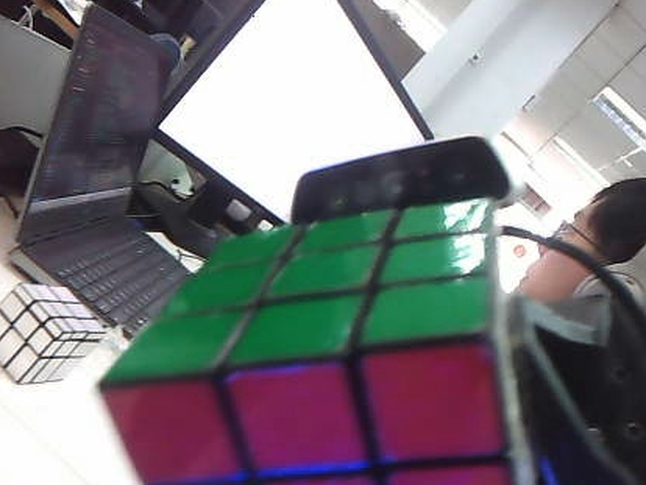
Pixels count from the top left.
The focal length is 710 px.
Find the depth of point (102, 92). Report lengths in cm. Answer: roughly 82.0cm
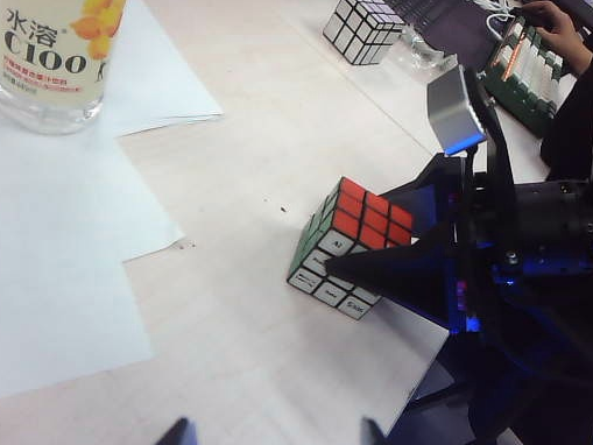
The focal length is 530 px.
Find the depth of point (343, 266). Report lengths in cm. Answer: roughly 31.9cm
